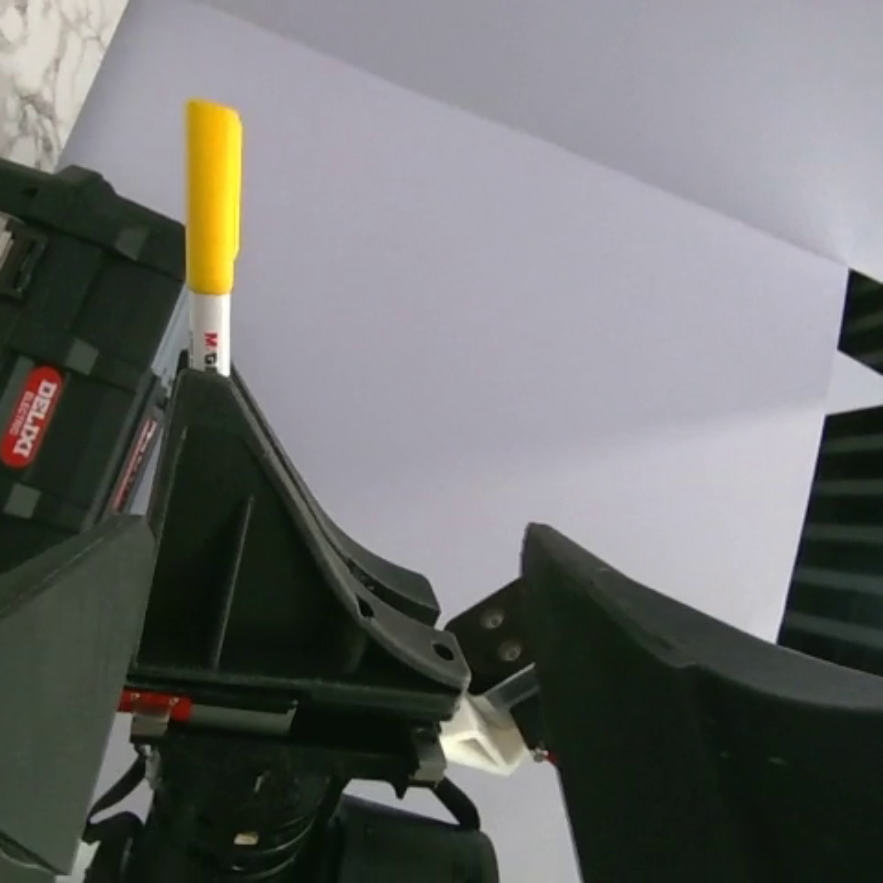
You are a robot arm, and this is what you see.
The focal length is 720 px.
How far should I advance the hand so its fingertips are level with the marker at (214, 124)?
2.8 in
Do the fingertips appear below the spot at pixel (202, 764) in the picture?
no
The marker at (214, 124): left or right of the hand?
left
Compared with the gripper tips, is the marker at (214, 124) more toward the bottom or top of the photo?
top
